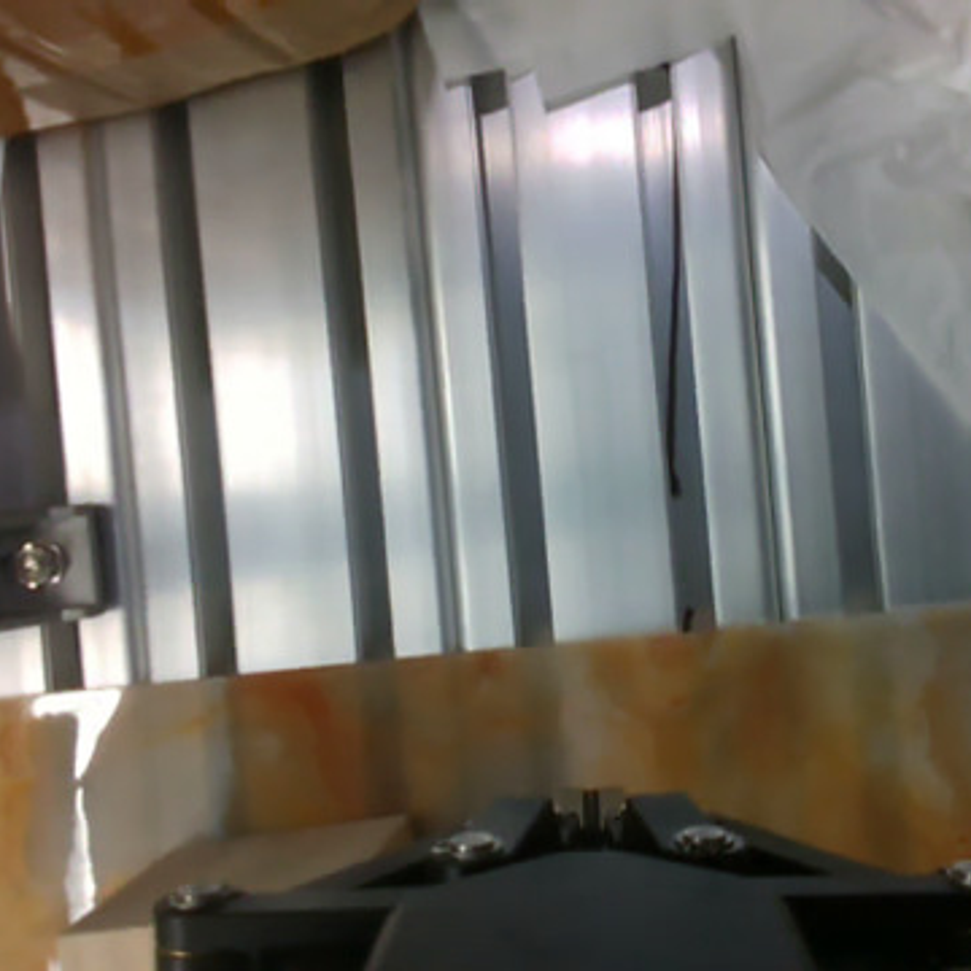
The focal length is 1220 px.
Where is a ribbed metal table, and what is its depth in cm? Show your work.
Pixel: (546, 351)
Endpoints: (586, 102), (637, 631)
Apparent size = √((637 - 586)² + (631 - 102)²) = 531 px
Physical size ≈ 12.8 cm
Depth = focal length · physical size / apparent size = 1220 · 12.8 / 531 = 29.4 cm
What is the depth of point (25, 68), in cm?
25.9
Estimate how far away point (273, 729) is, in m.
0.303
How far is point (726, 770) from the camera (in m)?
0.292
